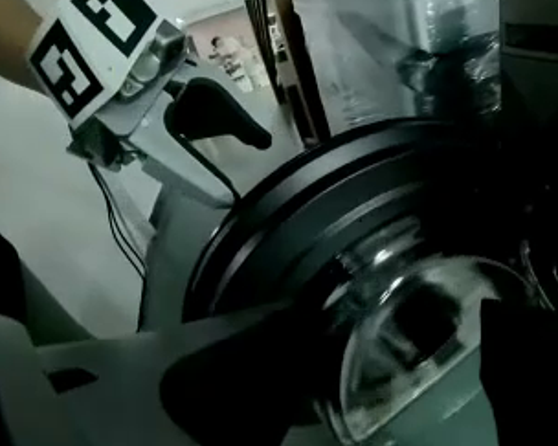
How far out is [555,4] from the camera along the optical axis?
0.420ft

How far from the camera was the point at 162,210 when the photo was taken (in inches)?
81.13

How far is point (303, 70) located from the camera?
1.326 meters

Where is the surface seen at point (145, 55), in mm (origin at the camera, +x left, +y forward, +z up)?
(105, 188, 112)

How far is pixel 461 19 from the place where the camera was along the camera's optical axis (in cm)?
43.1

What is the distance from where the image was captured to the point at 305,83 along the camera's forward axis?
1.367 meters

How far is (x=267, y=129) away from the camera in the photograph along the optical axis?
272 mm

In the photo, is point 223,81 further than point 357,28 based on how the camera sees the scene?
No

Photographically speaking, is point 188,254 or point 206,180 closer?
point 206,180

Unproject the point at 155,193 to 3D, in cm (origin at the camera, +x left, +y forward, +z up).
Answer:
(89.1, 208.7, 18.4)

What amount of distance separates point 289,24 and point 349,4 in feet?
2.542

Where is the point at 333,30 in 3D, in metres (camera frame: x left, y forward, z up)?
(-0.117, 0.675, 0.546)

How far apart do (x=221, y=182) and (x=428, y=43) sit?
22.93 inches

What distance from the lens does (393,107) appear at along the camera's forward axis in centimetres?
64.3

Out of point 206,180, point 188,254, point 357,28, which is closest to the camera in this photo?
point 206,180

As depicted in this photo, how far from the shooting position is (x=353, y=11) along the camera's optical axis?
56.7 centimetres

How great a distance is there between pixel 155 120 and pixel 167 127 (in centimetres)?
1.1

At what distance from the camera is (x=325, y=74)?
34.37 inches

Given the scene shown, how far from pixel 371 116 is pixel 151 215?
5.379ft

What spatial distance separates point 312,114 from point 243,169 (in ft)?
2.699

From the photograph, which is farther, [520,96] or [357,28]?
[357,28]

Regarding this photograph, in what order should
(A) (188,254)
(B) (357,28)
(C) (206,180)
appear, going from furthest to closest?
(A) (188,254) → (B) (357,28) → (C) (206,180)

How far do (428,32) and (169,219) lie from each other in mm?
1847
